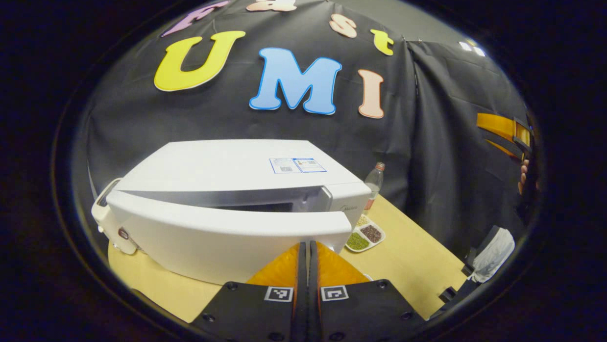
In the actual world, the surface at (382, 274) is how far from the surface at (238, 181)? [centimetres] Number only. -> 46.9
Locate the microwave and estimate the distance from the camera (centimetres). Not visible? Then just say 'None'. -> (227, 190), 18.8cm
How far into the scene is the table at (408, 258), counting from the camera? [centimetres] Number only. Not visible? Then just say 'None'. -> 36.3
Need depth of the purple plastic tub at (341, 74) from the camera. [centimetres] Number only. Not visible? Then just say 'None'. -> None
Tell me how far into the scene the surface at (363, 112) sits, measured from the camera. [centimetres] Number only. -> 69.2
